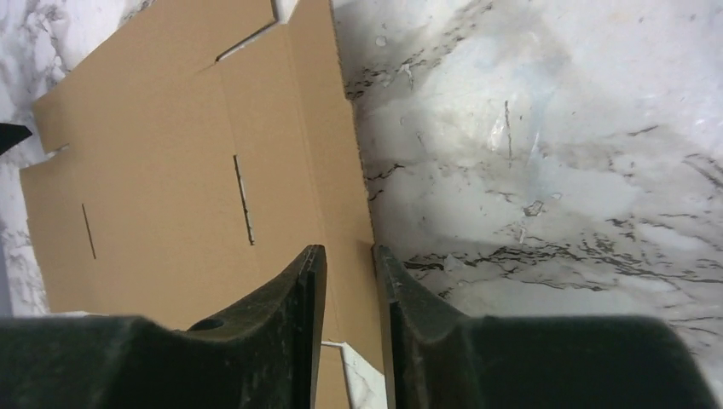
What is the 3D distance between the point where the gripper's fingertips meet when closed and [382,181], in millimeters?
49

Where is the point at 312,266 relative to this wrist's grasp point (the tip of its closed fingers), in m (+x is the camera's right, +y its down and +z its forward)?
(-0.011, 0.000, -0.033)

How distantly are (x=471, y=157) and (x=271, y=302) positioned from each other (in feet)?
0.353

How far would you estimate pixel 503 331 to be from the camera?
0.107 ft

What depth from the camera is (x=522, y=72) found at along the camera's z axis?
0.143 meters

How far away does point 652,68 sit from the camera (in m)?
0.122

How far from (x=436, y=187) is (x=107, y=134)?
1.052ft

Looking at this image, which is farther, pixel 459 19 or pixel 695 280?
pixel 459 19

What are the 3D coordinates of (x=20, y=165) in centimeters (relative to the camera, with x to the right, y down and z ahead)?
(-45.3, -5.4, 48.1)

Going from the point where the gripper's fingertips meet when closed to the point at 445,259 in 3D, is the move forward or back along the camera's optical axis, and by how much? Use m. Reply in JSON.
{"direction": "forward", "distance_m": 0.022}

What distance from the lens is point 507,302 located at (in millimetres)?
158

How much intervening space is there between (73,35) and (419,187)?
0.381m

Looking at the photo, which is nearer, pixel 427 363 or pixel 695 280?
pixel 427 363

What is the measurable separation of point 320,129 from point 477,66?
0.082m

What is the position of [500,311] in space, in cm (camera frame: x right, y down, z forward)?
(5.9, 4.5, 16.0)

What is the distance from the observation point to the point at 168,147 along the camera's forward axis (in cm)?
28.2

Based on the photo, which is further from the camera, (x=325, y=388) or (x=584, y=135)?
(x=325, y=388)

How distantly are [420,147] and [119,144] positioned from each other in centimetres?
28.8

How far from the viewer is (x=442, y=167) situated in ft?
0.545

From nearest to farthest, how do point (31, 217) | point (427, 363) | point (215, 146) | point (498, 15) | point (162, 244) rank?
1. point (427, 363)
2. point (498, 15)
3. point (215, 146)
4. point (162, 244)
5. point (31, 217)

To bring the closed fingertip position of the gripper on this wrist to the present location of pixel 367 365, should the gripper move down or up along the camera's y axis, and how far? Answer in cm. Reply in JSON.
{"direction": "down", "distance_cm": 6.9}

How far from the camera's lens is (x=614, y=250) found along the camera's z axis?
0.134 metres

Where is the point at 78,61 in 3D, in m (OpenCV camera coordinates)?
(-0.274, -0.139, 0.351)

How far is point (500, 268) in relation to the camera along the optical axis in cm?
15.8

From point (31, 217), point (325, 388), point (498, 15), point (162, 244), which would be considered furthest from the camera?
point (31, 217)

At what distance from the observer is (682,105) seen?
119mm

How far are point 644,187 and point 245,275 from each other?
0.734 ft
